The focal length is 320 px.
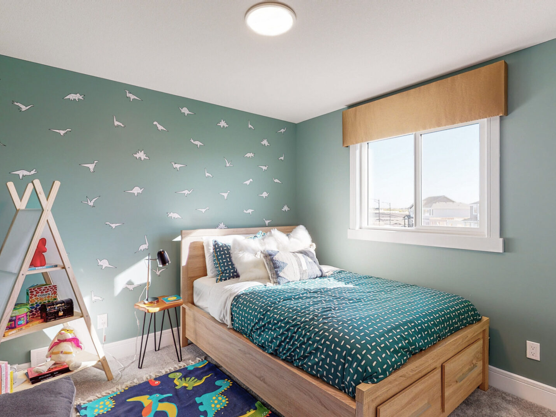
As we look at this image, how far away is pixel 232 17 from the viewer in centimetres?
186

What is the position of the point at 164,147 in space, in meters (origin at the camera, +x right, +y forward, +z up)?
(-1.09, 3.02, 0.58)

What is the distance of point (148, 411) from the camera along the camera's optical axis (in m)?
1.98

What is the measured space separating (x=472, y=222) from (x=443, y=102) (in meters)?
0.99

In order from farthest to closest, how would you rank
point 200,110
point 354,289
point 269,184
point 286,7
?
point 269,184
point 200,110
point 354,289
point 286,7

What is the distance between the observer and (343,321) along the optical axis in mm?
1752

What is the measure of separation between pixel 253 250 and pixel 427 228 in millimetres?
1566

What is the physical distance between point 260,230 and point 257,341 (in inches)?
64.6

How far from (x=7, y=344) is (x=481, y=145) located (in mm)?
3781

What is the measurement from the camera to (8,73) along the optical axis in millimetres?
2273

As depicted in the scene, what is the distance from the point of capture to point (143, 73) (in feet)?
8.52

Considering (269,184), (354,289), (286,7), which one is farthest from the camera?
(269,184)

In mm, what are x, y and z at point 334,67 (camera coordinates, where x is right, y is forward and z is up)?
(436, 2524, 1102)

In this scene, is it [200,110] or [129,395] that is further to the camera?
[200,110]

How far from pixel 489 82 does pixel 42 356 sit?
12.7ft

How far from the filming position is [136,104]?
2.86 m

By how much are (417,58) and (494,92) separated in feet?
1.94

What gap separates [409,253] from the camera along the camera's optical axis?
2.93 metres

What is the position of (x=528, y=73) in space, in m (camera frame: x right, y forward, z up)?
(1.72, 2.27, 0.93)

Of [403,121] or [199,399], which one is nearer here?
[199,399]

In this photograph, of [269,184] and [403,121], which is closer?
[403,121]

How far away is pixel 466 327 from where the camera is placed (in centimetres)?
219

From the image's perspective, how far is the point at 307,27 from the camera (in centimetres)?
197
